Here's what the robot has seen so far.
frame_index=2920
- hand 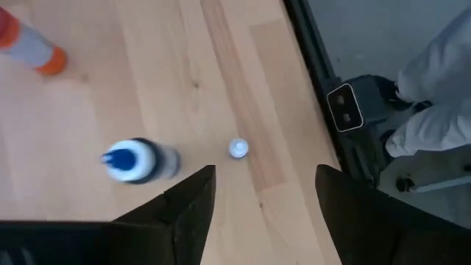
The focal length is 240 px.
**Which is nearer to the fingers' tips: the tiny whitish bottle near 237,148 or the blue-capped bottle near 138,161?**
the blue-capped bottle

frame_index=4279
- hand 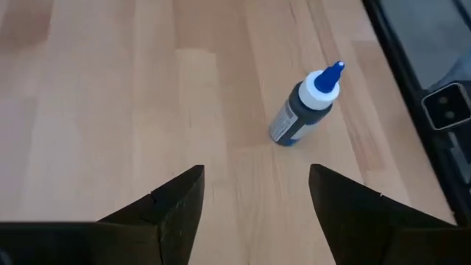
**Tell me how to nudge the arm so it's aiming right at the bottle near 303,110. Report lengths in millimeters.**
43 mm to the right; 8 mm up

